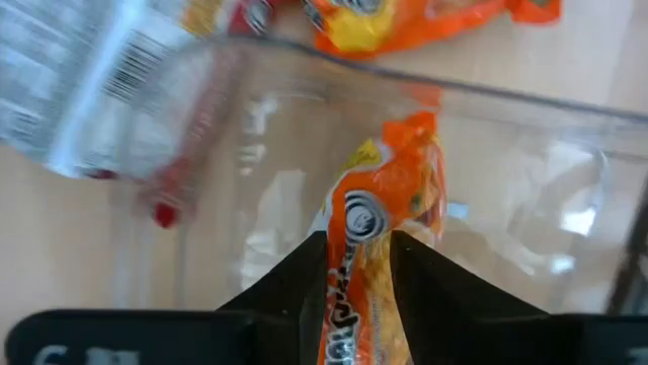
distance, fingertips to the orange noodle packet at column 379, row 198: 1.7 cm
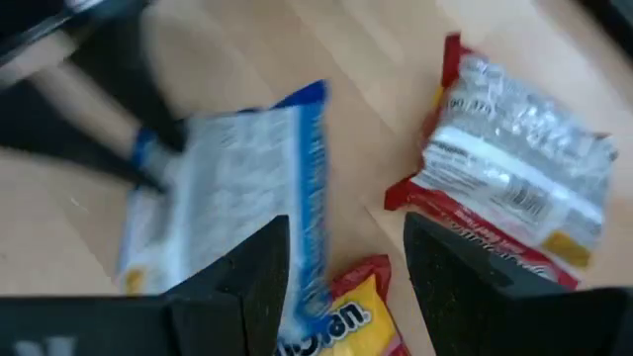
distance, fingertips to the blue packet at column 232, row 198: 10.1 cm
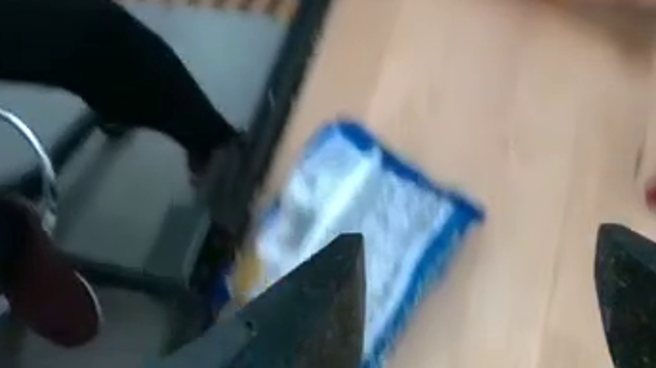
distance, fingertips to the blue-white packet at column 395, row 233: 23.9 cm
